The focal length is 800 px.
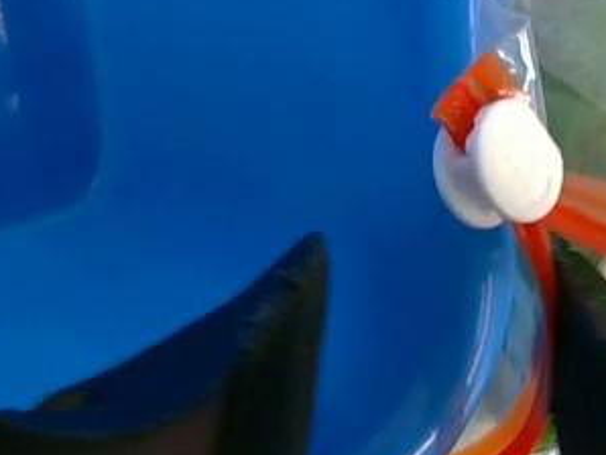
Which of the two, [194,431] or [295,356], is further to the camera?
[295,356]

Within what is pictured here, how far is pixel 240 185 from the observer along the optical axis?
19.4 cm

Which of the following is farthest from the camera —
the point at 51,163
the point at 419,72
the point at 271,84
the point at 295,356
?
the point at 51,163

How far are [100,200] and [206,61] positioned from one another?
0.200 ft

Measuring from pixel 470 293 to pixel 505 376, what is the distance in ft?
0.062

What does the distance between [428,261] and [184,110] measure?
80 millimetres

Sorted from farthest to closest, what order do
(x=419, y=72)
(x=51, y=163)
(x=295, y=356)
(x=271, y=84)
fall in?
(x=51, y=163) → (x=271, y=84) → (x=419, y=72) → (x=295, y=356)

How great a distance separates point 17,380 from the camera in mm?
186

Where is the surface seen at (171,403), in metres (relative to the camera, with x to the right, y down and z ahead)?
(-0.012, 0.016, 0.078)

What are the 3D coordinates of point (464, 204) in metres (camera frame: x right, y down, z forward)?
(0.024, -0.004, 0.115)

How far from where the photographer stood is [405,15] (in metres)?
0.138

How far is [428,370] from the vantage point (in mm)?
156

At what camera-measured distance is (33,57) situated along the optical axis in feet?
0.704

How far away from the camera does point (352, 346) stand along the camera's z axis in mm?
168

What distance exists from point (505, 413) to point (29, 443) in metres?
0.125

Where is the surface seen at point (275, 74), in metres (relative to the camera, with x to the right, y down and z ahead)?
(-0.006, -0.034, 0.172)

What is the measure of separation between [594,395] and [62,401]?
0.059 metres

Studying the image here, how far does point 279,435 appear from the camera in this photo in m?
0.109

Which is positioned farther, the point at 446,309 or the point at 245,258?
the point at 245,258

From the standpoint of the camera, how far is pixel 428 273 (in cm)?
15.6

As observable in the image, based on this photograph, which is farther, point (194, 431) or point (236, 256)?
point (236, 256)

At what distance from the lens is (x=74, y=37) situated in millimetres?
217

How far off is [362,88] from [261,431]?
0.077 meters
